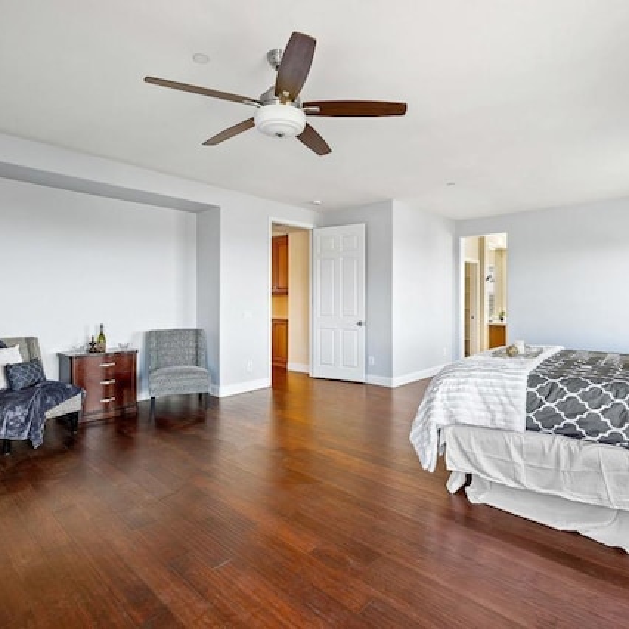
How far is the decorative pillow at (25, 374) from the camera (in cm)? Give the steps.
Opposite edges: (6, 379), (44, 371)
Real size ~ 34.0 cm
Size in pixels = sqrt((44 - 6)**2 + (379 - 371)**2) = 39 px
Focal length ~ 420 px
Distance = focal length * real size / size in pixels = 420 * 34.0 / 39 = 366.2 cm
